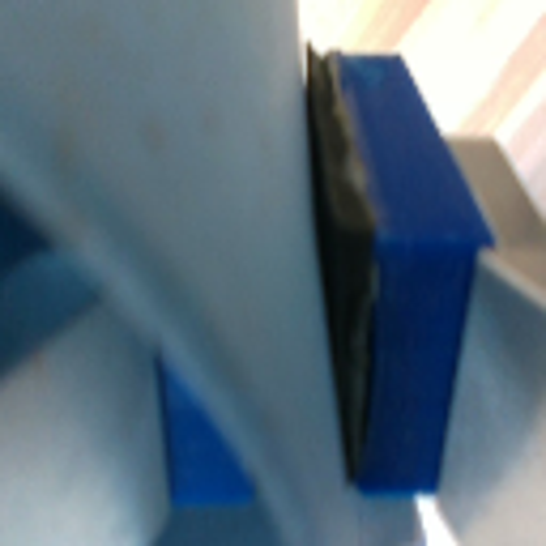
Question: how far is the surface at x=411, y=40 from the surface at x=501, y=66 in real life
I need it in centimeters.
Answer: Somewhere around 7.7 cm.

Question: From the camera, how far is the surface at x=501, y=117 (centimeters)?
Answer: Close to 41.5 cm.

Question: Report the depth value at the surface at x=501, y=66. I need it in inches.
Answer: The depth is 15.8 in.

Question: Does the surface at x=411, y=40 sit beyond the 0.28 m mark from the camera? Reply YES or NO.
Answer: YES

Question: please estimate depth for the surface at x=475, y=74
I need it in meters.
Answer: Estimated at 0.399 m.

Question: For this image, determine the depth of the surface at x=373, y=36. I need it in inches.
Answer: I'd estimate 14.6 in.

